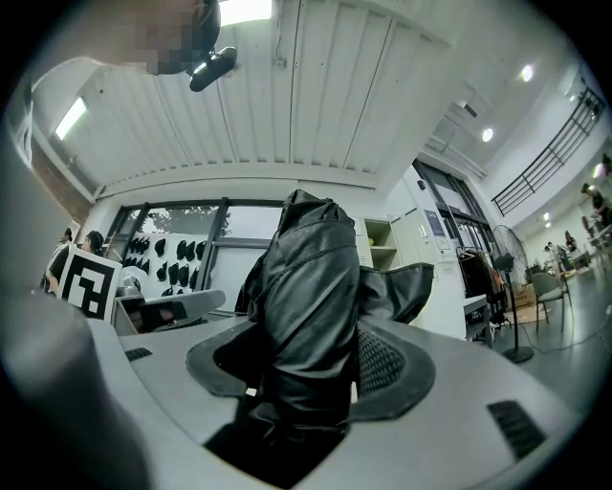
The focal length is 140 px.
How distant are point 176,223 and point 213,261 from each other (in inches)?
39.60

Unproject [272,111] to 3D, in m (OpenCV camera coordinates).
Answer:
(-0.371, -1.372, 1.161)

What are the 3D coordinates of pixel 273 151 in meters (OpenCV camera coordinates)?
(-0.442, -1.169, 1.623)

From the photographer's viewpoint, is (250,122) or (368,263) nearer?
(368,263)

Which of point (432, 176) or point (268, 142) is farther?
point (432, 176)

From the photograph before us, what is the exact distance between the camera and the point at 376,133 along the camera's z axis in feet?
4.396

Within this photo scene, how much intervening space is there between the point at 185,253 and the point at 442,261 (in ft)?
10.856

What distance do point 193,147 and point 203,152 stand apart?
0.481 feet

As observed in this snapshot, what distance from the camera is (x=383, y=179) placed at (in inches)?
68.08

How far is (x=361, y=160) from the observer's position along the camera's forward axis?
5.603 feet

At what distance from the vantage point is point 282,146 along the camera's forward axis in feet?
5.151

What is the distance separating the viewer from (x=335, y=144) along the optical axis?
1.526 m

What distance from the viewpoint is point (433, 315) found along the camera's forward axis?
3.218ft

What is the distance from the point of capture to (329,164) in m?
1.797

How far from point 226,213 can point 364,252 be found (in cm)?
189.0

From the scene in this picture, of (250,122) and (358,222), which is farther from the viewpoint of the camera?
(250,122)

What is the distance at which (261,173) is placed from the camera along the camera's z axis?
1.737 metres
